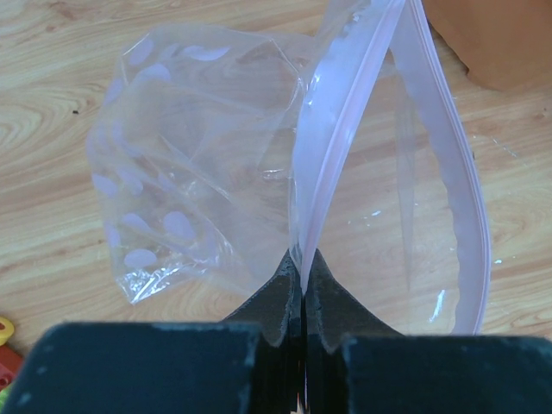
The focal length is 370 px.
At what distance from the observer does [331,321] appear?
0.256 feet

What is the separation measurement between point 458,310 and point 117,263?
1.043 ft

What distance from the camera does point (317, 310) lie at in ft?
0.280

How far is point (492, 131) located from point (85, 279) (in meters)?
0.406

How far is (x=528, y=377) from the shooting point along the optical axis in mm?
30

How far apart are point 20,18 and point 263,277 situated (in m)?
0.324

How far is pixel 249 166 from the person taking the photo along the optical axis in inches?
13.32

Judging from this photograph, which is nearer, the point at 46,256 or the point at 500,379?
the point at 500,379

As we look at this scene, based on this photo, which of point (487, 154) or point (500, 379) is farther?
point (487, 154)

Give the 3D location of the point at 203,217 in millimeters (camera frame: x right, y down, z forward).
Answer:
(-65, 10, 347)

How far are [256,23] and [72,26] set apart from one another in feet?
0.553

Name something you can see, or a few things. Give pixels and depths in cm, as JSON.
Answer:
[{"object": "zip-top bag", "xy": [185, 172], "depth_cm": 34.7}, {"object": "pinkish zipper", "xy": [341, 138], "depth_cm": 11.1}]

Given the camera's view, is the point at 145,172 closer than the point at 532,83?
No

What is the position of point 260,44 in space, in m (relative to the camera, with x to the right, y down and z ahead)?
(-0.013, -0.146, 0.337)

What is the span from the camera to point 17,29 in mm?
359

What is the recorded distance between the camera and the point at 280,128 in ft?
1.097

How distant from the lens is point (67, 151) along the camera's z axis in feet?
1.182

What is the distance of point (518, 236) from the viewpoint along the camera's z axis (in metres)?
0.332
